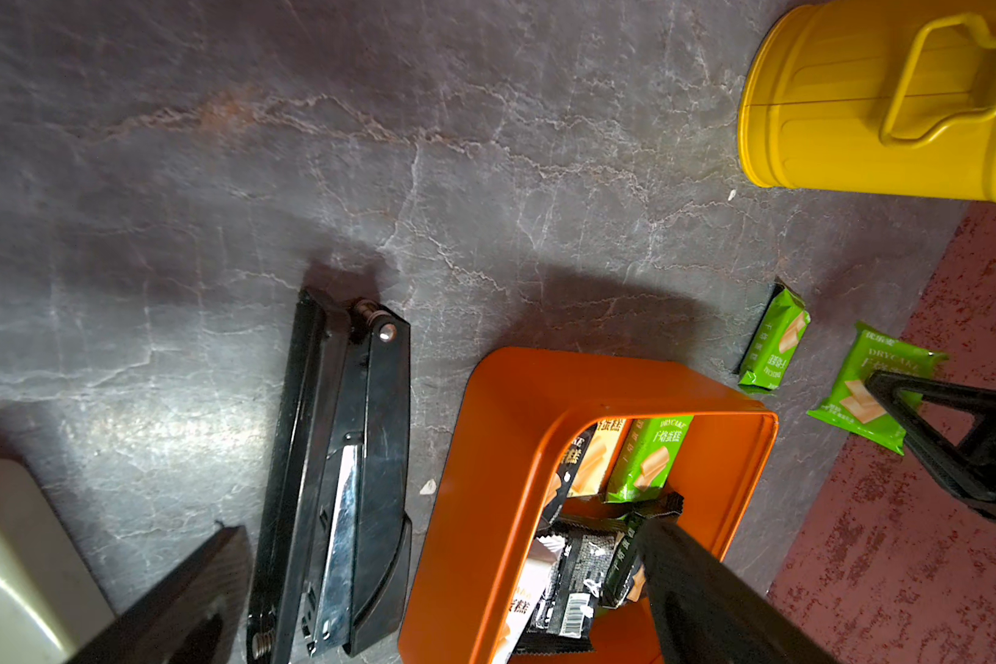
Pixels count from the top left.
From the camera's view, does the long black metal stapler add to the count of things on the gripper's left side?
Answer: Yes.
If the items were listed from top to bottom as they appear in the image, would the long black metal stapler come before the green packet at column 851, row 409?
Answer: No.
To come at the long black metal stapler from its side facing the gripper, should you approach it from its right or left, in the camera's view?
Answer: Right.
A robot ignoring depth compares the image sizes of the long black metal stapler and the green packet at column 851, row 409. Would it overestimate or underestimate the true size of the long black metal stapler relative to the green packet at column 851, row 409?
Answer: Overestimate.
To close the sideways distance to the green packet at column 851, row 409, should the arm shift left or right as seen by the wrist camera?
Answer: Right.
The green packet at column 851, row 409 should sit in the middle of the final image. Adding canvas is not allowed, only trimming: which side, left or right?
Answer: Left.
